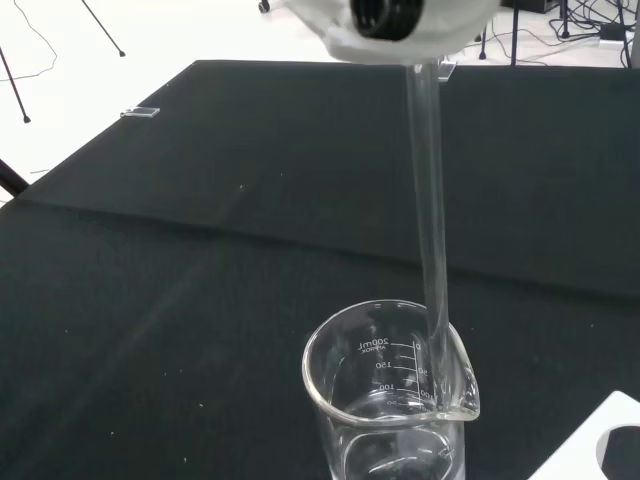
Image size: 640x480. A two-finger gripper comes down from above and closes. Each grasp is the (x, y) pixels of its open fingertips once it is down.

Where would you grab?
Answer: [[287, 408], [494, 386]]

